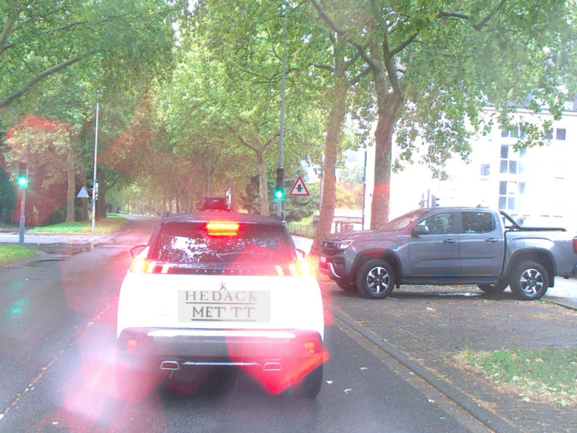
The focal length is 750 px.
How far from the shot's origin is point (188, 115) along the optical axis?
48.4 meters

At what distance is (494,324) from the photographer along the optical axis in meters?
11.6

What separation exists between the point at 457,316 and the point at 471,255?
3.18 meters

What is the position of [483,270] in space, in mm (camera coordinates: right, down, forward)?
(3951, 1039, 15601)

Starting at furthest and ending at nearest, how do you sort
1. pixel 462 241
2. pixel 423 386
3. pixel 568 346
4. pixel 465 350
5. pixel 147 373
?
pixel 462 241 > pixel 568 346 > pixel 465 350 > pixel 423 386 > pixel 147 373

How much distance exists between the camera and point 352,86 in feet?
97.5

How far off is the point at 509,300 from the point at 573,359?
7726mm

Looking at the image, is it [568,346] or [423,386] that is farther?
[568,346]

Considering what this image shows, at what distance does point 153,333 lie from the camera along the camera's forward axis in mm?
5882

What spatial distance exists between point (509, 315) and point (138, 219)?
8.67 meters

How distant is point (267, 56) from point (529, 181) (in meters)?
28.3

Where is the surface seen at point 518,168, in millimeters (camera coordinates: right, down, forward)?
(16886, -3373, 56652)

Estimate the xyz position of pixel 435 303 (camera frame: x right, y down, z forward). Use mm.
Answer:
(2743, 1553, 14350)

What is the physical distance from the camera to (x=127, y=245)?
5857 mm

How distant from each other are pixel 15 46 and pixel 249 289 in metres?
25.3

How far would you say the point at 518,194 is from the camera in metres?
56.6

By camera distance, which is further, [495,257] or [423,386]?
[495,257]

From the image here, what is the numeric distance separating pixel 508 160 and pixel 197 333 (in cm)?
5339

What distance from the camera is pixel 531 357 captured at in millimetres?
8077

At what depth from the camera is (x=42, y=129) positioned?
53.8 metres

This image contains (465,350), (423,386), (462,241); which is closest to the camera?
(423,386)

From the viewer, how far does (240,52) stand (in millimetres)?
32701

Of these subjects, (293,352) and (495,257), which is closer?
(293,352)
